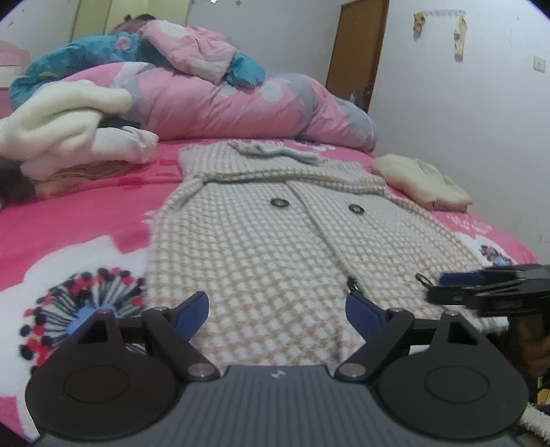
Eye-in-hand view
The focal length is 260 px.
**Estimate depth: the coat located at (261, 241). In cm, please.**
27.2 cm.

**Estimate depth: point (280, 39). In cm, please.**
220.0 cm.

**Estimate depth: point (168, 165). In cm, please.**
50.2 cm.

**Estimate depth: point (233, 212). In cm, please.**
32.7 cm.

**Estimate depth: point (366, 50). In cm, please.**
187.9 cm.

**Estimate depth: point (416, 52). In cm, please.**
139.2 cm.

